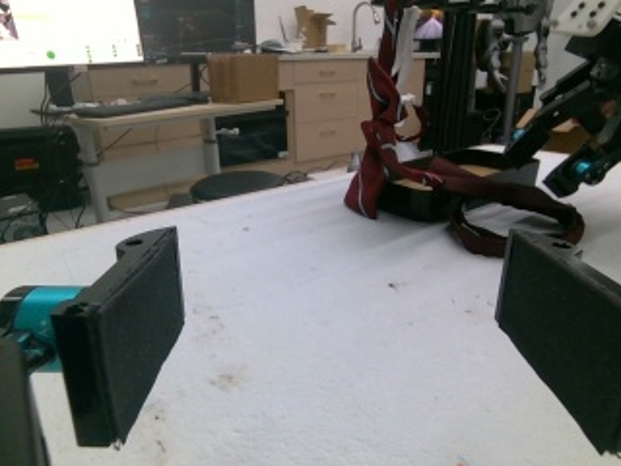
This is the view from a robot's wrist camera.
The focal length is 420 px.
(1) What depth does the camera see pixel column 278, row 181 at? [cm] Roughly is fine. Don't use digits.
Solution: one hundred thirty-seven centimetres
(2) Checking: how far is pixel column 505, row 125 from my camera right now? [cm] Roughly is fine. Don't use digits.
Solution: three hundred fifty-seven centimetres
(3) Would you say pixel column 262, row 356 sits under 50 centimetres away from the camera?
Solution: yes
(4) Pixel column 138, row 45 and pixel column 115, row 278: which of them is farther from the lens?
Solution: pixel column 138, row 45
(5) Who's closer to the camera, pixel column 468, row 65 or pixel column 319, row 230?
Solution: pixel column 319, row 230
